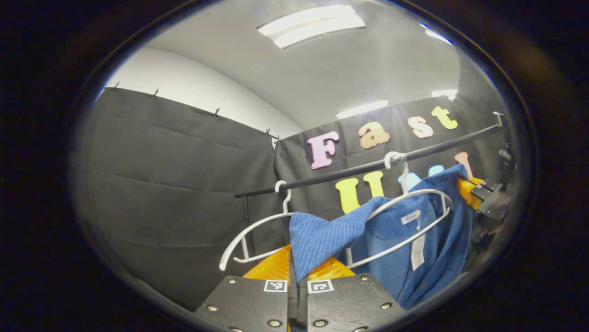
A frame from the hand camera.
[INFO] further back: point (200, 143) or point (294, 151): Point (294, 151).
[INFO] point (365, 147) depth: 1.01 m.
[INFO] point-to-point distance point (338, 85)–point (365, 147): 1.88 m.
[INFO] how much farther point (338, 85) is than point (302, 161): 0.88 m.
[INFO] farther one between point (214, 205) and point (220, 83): Point (220, 83).
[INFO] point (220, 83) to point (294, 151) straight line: 1.57 m.
